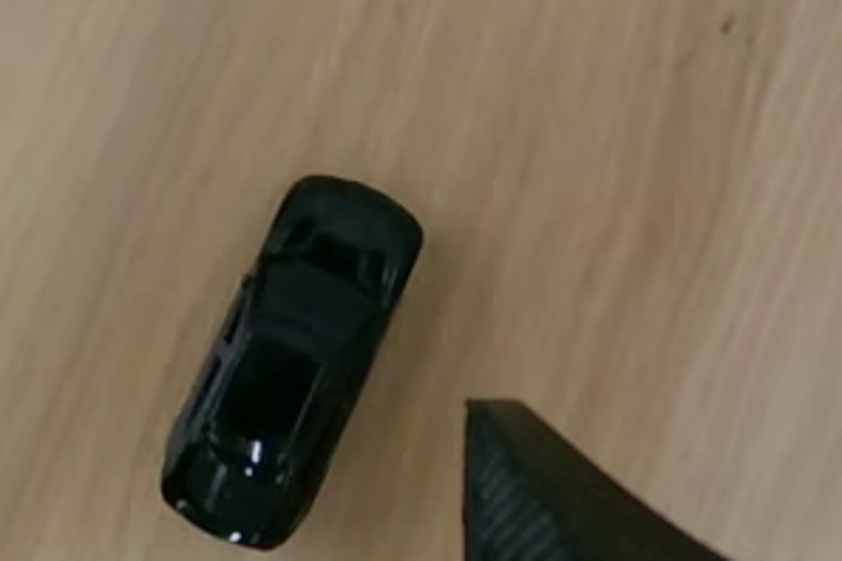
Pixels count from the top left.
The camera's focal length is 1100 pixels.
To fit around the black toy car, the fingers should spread 2.6 centimetres.
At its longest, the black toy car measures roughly 6.5 centimetres.
